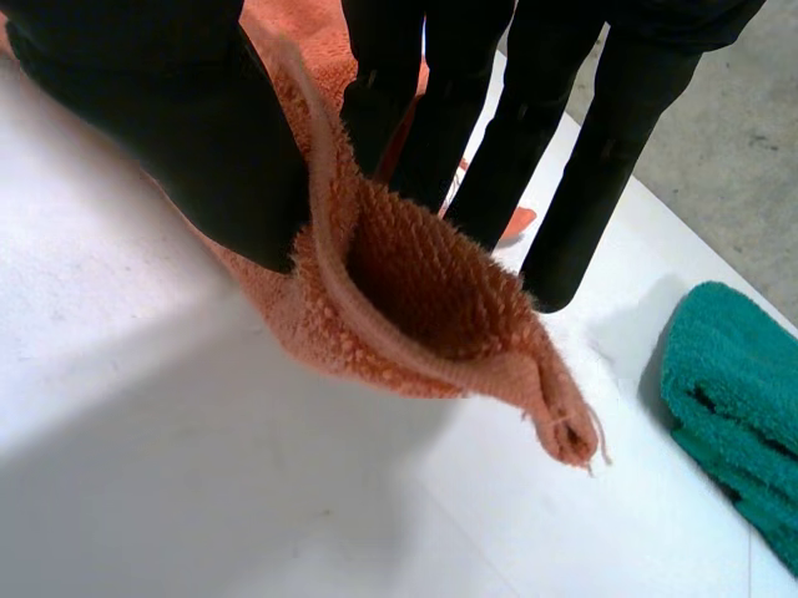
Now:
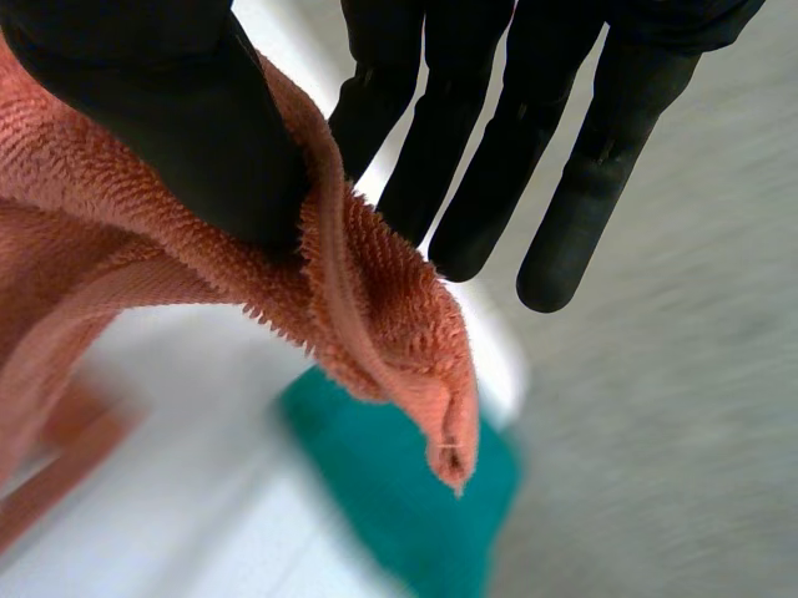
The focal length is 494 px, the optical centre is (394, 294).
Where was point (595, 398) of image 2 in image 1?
out of view
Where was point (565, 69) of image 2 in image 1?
on the gripper
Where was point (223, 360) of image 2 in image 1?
[586, 330]
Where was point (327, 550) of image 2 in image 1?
[775, 560]
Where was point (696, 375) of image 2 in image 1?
out of view
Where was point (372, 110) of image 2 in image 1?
moved
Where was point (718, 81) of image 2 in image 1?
out of view
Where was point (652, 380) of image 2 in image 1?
out of view
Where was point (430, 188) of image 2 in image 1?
moved
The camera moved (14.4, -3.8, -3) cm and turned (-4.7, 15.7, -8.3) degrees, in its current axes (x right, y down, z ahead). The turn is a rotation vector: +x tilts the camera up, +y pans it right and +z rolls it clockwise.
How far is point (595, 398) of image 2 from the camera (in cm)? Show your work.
Same point in image 1: out of view, so can't triangulate
Depth ≈ 66.9 cm
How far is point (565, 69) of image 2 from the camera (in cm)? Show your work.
Same point in image 1: it moves with the camera, so can't triangulate
Depth ≈ 11.6 cm
